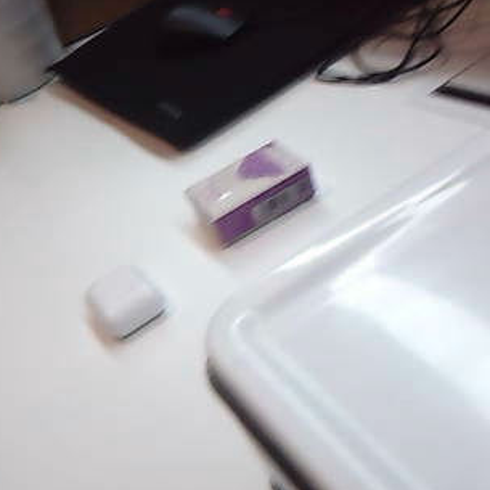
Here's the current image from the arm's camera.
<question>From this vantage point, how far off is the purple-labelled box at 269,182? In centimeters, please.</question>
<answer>Close to 47.0 cm.</answer>
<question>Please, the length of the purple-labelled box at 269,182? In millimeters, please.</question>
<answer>Around 74 mm, longest side.</answer>
